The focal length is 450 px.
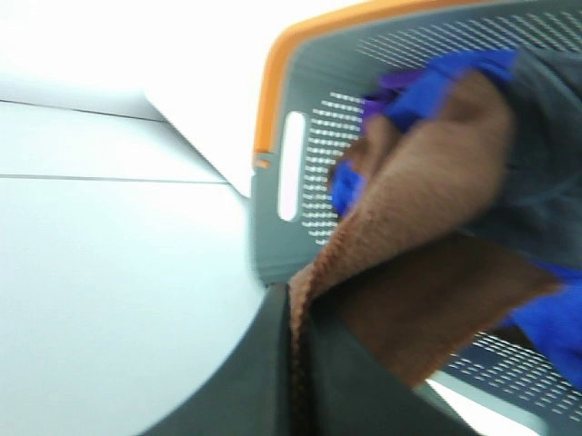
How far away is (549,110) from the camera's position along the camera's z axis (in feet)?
1.174

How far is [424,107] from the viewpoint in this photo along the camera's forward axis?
1.469 feet

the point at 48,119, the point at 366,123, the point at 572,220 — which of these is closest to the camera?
the point at 572,220

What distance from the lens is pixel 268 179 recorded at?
45.5cm

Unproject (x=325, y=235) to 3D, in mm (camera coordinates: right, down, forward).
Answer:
(41, 43, 516)

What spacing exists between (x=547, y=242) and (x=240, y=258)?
38.9cm

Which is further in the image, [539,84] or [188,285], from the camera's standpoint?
[188,285]

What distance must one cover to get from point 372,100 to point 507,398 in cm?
31.8

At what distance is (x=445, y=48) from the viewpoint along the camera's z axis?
0.405 metres

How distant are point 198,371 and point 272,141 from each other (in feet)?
0.797

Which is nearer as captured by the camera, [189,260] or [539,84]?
[539,84]

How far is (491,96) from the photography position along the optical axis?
379mm

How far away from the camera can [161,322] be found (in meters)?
0.486

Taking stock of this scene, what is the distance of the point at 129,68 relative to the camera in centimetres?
85.5

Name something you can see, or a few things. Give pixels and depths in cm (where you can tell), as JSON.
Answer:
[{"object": "reddish-brown towel", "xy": [428, 249]}, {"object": "grey basket", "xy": [314, 136], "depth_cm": 48.5}, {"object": "blue cloth", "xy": [432, 76], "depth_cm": 44.7}]

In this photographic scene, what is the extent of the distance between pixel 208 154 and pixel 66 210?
313 millimetres

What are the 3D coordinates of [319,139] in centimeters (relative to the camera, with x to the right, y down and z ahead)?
(3.3, -6.4, 49.0)

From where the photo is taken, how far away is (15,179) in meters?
0.589
